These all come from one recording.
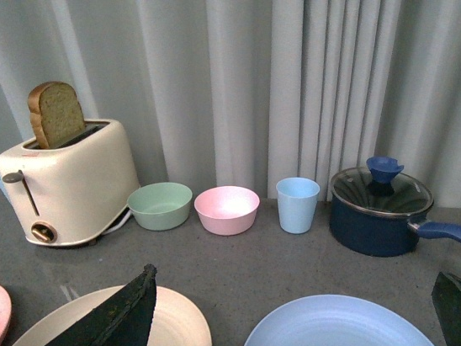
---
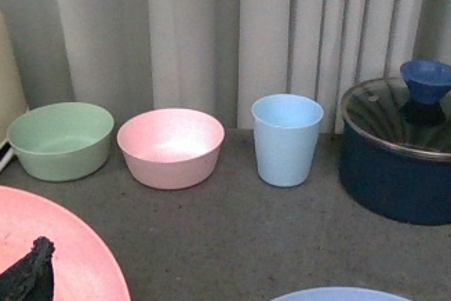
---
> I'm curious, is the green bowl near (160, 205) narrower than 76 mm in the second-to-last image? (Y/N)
N
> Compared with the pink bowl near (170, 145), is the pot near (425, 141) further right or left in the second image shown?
right
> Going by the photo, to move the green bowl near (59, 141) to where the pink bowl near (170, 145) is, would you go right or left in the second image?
right
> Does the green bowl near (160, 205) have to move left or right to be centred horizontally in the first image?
right
